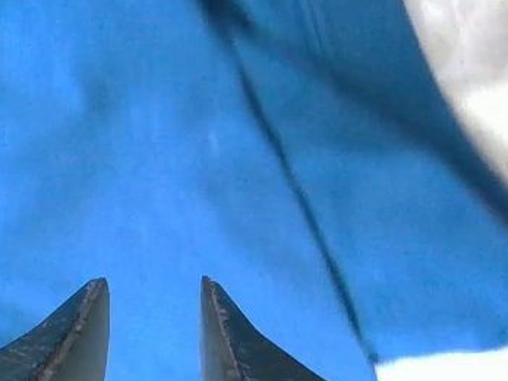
Operator: After going 4.4cm forward, am I still short of the navy cloth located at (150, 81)? Answer yes or no.
Robot: yes
Operator: What's the horizontal offset of the navy cloth from the tool tip in this view, in cm?
Robot: Should be 0.2cm left.
